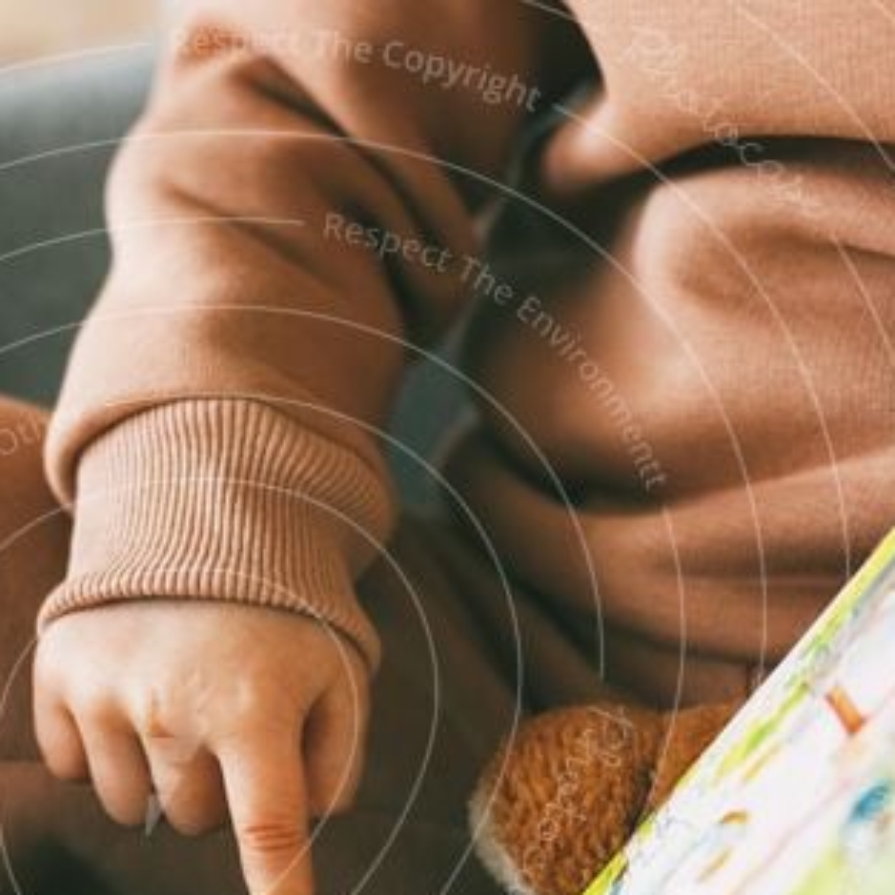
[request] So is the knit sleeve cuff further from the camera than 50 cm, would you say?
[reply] yes
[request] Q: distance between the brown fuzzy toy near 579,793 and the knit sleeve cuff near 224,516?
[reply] about 9.7 cm
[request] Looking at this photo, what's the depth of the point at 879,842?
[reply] about 60.3 cm
